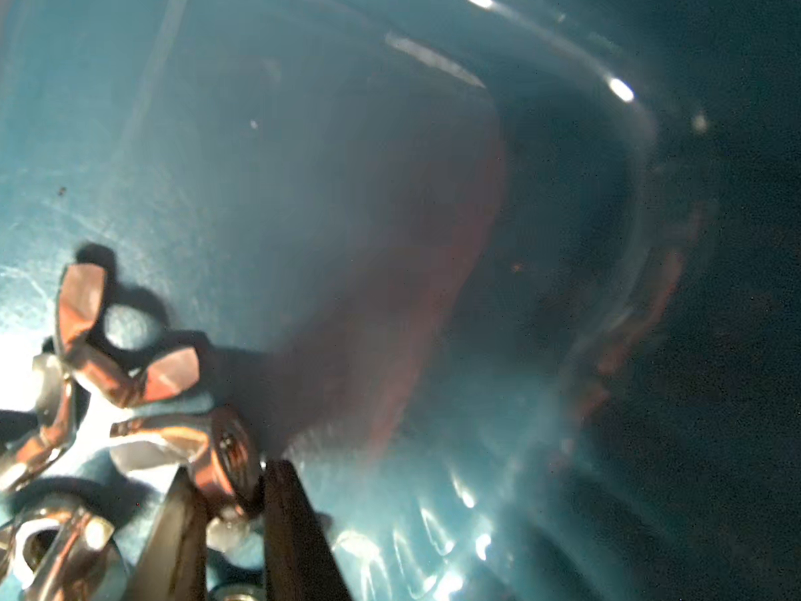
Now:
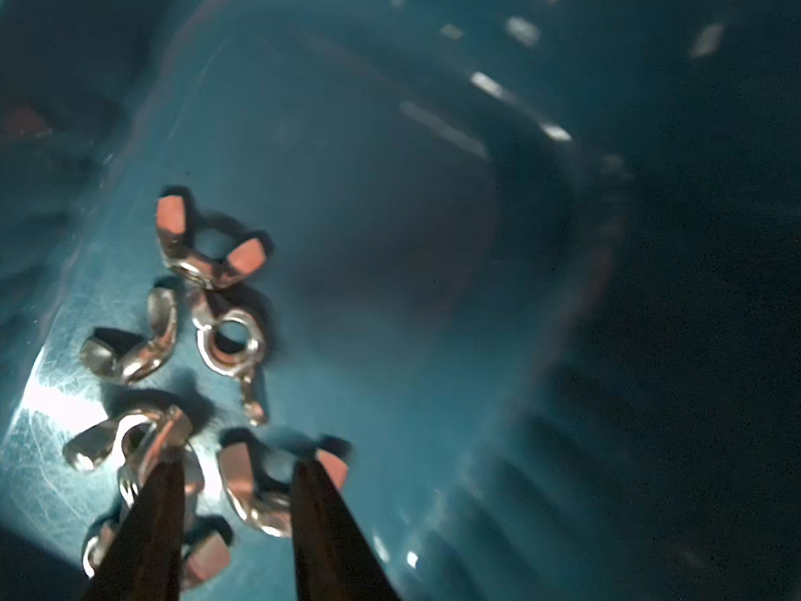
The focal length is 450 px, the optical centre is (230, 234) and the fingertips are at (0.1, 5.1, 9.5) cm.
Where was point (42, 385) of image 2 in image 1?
out of view
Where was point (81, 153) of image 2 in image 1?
out of view
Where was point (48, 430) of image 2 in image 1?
out of view
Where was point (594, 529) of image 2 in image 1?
out of view
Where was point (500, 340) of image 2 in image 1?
[525, 374]
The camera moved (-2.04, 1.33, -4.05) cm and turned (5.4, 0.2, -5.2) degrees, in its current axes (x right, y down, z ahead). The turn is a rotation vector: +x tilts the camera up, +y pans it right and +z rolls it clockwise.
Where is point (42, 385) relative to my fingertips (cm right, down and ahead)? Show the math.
In image 1: out of view, so can't triangulate
Depth by eye ≈ 13.6 cm
Right of the camera ≈ -5.7 cm
Down from the camera ≈ 4.2 cm
From the fingertips = (right, down, depth) − fingertips = (-5.7, 4.2, 13.6) − (0.1, 5.1, 9.5) = (-5.8, -0.9, 4.1) cm
Between the fingers? no
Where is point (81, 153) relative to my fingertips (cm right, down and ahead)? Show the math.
In image 1: out of view, so can't triangulate
Depth by eye ≈ 11.1 cm
Right of the camera = (x − centre x) × depth ÷ focal length = (81 − 230) × 11.1 ÷ 450 = -3.7 cm
Down from the camera = (y − centre y) × depth ÷ focal length = (153 − 234) × 11.1 ÷ 450 = -2.0 cm
From the fingertips = (right, down, depth) − fingertips = (-3.7, -2.0, 11.1) − (0.1, 5.1, 9.5) = (-3.8, -7.1, 1.6) cm
Between the fingers? no
